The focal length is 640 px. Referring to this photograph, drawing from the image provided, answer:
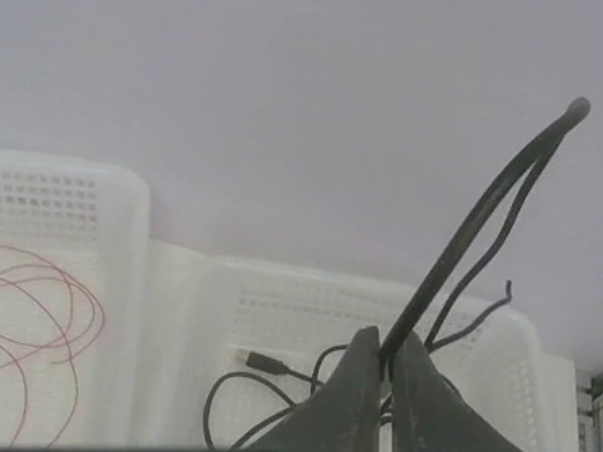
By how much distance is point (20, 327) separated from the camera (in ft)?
2.012

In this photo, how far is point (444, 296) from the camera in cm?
64.0

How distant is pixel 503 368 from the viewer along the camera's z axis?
626 millimetres

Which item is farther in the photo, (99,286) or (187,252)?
(187,252)

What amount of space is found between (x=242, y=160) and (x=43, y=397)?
0.892 feet

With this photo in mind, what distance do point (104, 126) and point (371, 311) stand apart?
0.298 metres

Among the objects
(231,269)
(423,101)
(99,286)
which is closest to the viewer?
(423,101)

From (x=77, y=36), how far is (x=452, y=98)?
29.7 centimetres

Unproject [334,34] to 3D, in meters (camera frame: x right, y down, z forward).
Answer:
(0.025, -0.139, 0.478)

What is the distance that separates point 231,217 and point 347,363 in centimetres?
53.6

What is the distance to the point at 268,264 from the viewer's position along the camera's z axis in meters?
0.595

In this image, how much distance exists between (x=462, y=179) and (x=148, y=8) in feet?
0.926

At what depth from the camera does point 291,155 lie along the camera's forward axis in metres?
0.573

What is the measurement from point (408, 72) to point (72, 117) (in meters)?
0.305

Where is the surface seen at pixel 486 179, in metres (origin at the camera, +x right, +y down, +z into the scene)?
(0.162, -0.041, 0.543)

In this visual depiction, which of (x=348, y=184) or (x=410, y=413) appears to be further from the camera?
(x=348, y=184)

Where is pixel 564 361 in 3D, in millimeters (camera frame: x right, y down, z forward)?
(312, 161, 711)

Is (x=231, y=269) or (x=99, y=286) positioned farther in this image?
(x=99, y=286)

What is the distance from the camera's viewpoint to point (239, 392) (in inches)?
23.82

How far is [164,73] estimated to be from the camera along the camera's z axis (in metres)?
0.541

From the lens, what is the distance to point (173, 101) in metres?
0.559

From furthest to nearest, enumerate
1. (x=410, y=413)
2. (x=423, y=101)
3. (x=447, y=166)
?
1. (x=447, y=166)
2. (x=423, y=101)
3. (x=410, y=413)

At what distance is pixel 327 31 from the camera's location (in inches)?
18.79
